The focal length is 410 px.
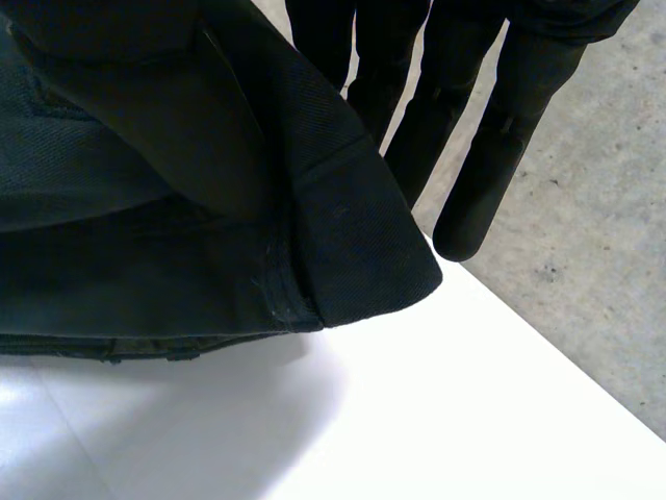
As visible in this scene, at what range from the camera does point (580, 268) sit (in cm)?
53.7

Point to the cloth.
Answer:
(354, 240)

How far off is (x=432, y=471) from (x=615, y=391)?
1.419ft

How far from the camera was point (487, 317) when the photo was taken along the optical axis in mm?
481

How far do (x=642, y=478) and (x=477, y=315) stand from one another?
205 mm

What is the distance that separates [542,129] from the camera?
1.771ft

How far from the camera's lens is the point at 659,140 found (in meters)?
0.480

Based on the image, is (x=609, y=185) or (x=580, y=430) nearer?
(x=580, y=430)

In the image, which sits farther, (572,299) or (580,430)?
(572,299)

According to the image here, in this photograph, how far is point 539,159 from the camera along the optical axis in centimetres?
54.6

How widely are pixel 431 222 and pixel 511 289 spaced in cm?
15.0

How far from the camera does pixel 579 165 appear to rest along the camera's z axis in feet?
1.720

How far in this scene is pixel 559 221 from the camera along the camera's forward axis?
1.783 feet

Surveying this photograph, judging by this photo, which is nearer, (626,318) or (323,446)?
(323,446)

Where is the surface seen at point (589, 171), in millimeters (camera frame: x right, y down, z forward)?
(332, -96, 519)

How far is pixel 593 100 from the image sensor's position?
508mm

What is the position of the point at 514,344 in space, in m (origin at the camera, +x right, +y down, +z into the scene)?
(0.213, 0.112, 0.470)

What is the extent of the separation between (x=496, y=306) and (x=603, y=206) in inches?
7.19
